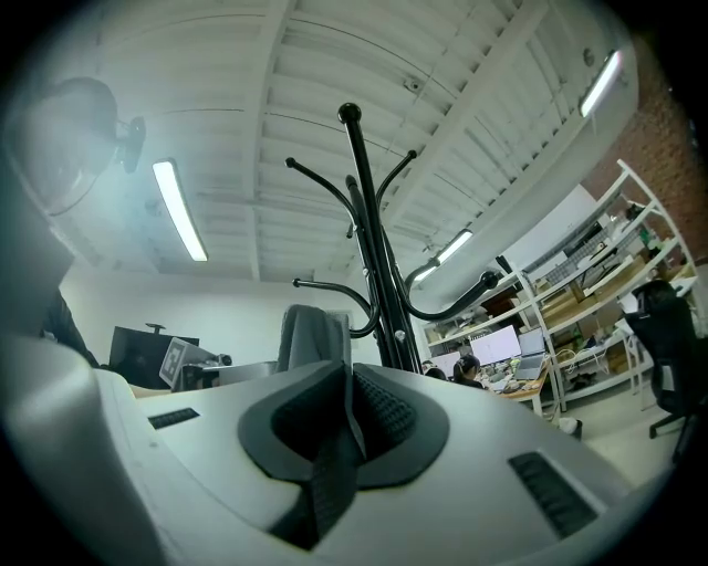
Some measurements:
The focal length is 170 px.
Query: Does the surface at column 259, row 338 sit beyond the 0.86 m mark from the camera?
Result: Yes
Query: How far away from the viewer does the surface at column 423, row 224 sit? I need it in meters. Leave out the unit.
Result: 2.13
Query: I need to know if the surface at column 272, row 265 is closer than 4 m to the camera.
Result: Yes
